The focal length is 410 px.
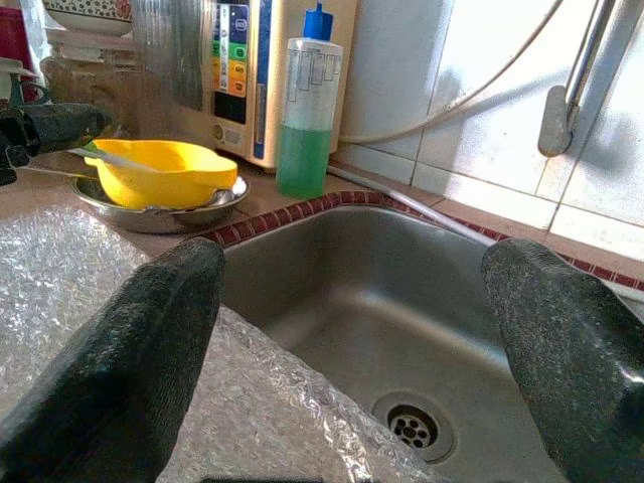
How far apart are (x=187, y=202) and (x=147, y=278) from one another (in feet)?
0.997

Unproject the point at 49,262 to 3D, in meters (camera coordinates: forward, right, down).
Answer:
(0.269, -0.183, 0.018)

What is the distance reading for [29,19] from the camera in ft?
1.757

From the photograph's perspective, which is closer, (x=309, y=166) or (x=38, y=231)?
(x=38, y=231)

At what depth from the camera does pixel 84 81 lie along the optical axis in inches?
18.45

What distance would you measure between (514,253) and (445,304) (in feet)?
1.431

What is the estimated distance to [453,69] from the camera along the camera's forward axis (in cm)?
51.7

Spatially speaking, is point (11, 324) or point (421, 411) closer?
point (11, 324)

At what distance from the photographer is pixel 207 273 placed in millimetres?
86

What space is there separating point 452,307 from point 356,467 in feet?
1.220

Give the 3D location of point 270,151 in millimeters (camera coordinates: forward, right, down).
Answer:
(495, -63, -103)

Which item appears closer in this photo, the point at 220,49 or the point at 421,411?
the point at 421,411

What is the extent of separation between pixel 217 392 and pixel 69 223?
22.2cm

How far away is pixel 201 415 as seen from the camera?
0.172 m

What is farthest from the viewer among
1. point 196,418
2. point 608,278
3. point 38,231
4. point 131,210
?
point 608,278

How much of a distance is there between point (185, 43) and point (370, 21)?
10.08 inches

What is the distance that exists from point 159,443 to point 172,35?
52.7 cm

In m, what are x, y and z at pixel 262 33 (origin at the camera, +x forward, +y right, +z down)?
(0.453, -0.067, -0.227)

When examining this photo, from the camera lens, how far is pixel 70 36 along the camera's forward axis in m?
0.463

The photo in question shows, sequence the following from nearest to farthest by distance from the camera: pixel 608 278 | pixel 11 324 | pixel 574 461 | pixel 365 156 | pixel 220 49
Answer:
1. pixel 574 461
2. pixel 11 324
3. pixel 608 278
4. pixel 220 49
5. pixel 365 156

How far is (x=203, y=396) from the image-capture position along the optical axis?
18.1cm

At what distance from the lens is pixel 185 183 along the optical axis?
13.74 inches

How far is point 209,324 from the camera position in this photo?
8.9 cm
